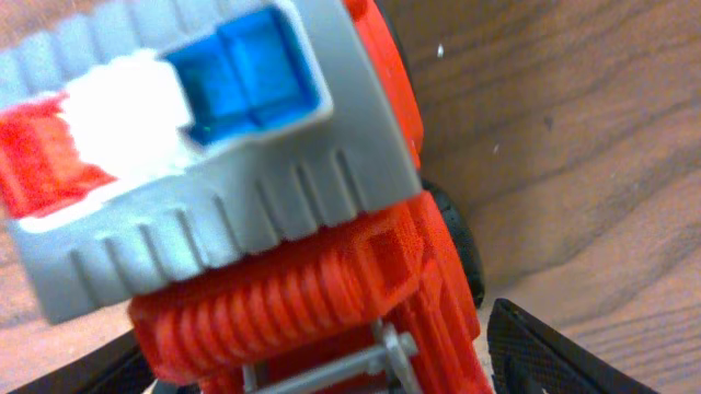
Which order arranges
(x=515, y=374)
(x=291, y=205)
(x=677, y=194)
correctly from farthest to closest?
1. (x=677, y=194)
2. (x=515, y=374)
3. (x=291, y=205)

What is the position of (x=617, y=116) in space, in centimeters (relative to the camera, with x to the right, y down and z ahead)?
(7.4, -2.2, 9.7)

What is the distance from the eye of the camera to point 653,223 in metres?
0.101

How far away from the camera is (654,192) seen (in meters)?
0.100

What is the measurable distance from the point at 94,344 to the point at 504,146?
0.440 feet

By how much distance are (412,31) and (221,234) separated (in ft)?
0.244

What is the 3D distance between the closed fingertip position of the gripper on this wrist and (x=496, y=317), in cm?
3.8

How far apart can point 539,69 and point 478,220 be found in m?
0.044

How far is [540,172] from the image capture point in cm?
9.9

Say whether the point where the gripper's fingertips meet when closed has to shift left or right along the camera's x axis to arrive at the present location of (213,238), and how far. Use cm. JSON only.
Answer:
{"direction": "left", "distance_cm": 1.9}

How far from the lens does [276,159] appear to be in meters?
0.050

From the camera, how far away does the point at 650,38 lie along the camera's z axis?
94mm

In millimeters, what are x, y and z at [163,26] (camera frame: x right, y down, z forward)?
(-24, -22, 46)

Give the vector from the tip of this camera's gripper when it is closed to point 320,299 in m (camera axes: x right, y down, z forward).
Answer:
(-0.004, -0.020, -0.042)

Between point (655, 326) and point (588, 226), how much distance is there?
3.9cm

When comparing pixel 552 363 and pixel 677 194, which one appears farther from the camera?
pixel 677 194

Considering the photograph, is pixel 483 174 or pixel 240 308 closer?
pixel 240 308

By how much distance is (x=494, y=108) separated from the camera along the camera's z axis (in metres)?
0.097

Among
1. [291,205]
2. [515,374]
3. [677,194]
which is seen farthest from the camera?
[677,194]

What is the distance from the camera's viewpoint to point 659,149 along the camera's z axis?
98mm

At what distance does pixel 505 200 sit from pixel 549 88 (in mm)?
33

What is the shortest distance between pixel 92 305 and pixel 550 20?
118mm

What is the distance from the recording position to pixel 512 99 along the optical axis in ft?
0.316

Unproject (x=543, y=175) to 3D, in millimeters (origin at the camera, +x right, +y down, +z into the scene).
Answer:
(55, -6, 99)

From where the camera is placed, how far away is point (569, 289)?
10.4 cm
